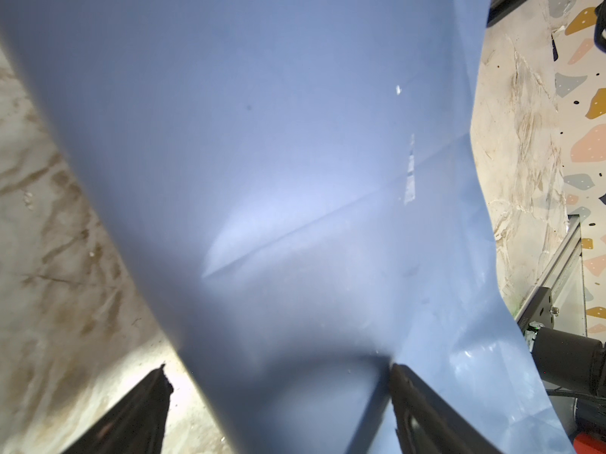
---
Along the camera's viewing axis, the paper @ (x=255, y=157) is 6.0 cm out.
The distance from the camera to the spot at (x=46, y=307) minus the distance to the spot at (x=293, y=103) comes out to 2.8 cm.
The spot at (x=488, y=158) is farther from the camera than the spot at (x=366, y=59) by 23.9 cm.
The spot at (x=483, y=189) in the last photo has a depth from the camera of 30.7 cm.
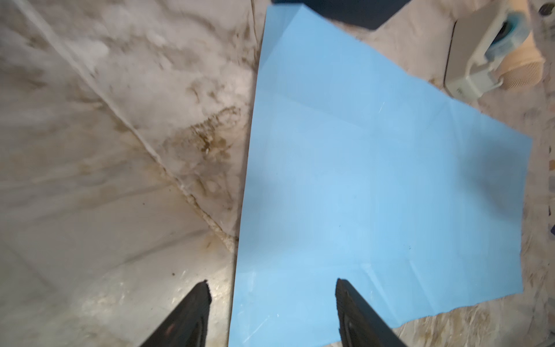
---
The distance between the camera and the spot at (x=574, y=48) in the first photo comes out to 46.9 cm.
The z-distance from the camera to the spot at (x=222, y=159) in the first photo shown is 5.9 cm.
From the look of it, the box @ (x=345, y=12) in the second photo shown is 18.2 cm from the camera.
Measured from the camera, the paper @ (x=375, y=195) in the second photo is 21.2 cm away.
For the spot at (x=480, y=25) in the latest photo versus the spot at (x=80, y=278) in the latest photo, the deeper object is the spot at (x=480, y=25) in the latest photo.
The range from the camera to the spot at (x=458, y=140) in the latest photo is 28.9 cm.
